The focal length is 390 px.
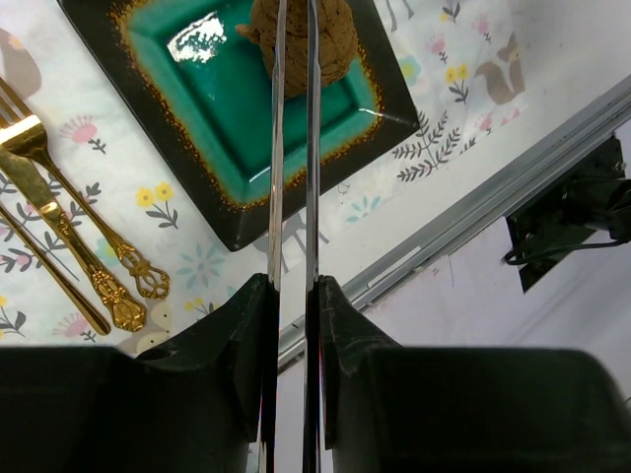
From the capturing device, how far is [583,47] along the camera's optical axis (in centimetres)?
44.7

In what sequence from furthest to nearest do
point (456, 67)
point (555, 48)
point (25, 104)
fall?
point (555, 48), point (456, 67), point (25, 104)

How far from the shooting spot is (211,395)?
69 mm

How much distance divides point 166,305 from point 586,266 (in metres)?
0.567

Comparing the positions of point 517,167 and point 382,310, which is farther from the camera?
point 517,167

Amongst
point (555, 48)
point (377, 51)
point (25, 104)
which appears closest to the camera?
point (25, 104)

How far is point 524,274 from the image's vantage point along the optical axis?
49.6 cm

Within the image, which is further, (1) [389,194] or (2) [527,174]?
(2) [527,174]

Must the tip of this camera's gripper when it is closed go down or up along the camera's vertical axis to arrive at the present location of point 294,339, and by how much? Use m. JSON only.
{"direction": "down", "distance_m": 0.082}

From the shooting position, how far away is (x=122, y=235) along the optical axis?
298 mm

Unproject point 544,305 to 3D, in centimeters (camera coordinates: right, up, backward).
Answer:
(32.9, -9.1, -53.3)

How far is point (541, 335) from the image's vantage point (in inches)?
21.53

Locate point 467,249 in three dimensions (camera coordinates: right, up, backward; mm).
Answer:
(183, -11, -443)

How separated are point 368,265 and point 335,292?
0.922 feet

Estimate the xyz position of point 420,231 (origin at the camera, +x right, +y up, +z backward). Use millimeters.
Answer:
(120, 10, -415)

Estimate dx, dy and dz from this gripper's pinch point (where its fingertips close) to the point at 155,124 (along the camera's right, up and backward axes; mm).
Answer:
(-103, 98, -123)

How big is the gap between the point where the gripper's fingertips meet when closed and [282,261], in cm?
20.8

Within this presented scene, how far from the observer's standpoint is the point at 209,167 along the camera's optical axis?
0.976ft

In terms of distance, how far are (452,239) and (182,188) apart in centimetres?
29.4

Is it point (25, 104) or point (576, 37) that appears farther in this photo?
point (576, 37)

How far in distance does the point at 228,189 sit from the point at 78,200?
107mm

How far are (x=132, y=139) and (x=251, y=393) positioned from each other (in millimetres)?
239

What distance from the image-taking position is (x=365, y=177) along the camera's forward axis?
37.0 centimetres

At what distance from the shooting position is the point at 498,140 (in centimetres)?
42.7

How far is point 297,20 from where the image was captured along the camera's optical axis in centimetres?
21.6

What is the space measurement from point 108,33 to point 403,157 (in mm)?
266

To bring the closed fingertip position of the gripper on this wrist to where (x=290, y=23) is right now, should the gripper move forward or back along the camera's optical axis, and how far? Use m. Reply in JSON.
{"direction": "forward", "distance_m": 0.069}
